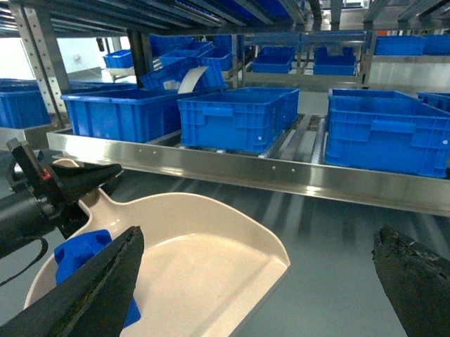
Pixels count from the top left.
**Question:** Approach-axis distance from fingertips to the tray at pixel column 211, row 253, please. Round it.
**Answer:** Looks like 6 inches.

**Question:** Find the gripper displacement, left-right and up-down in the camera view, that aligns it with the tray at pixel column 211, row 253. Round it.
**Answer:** 1 inch to the left and 7 inches down.

